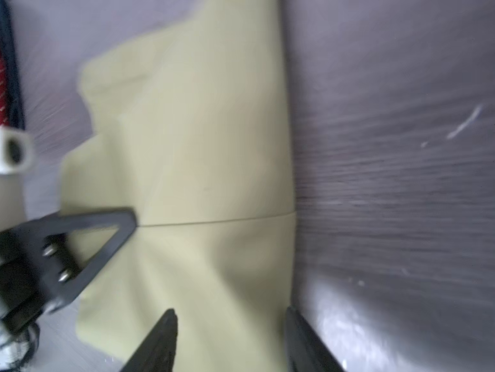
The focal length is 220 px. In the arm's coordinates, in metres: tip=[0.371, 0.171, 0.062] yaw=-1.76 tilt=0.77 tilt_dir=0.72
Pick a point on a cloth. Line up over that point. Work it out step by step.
Cloth: at (186, 154)
Spot straight below the gripper: (262, 293)
Offset right in the picture ~ -0.043 m
Offset up in the picture ~ 0.072 m
Picture right, in the arm's axes = (cos(yaw), sin(yaw)) = (cos(-1.76), sin(-1.76)) = (-0.188, -0.982)
Picture up, in the arm's axes = (-sin(yaw), cos(yaw)) = (0.982, -0.188)
Move = offset right * picture right + offset up * picture up = -0.043 * (-0.188, -0.982) + 0.072 * (0.982, -0.188) = (0.079, 0.029) m
Target = tip + move = (0.371, 0.171) + (0.079, 0.029) = (0.450, 0.200) m
Distance to move = sqrt(0.079**2 + 0.029**2) = 0.084 m
Lined up already (within 0.02 m)? 0.084 >= 0.02, so no
